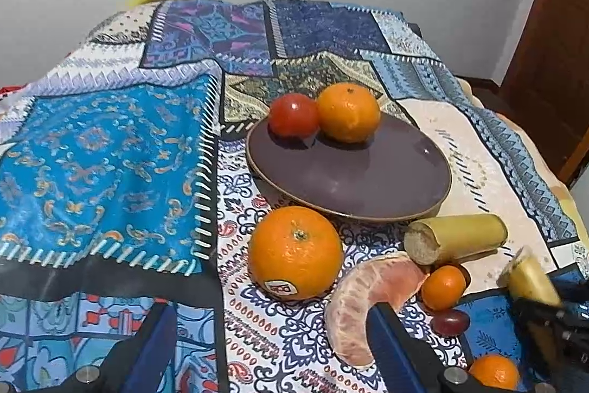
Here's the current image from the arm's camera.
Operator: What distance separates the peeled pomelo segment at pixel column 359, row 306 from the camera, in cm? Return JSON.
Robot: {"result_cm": 19.6}
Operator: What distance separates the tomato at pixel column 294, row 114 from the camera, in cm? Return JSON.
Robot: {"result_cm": 29.5}
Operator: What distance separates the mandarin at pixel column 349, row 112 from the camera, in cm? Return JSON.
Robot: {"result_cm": 29.4}
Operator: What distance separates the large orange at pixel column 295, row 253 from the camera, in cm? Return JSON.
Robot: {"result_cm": 19.6}
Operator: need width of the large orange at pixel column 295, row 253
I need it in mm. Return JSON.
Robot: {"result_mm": 61}
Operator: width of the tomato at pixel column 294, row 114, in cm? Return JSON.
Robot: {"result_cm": 4.8}
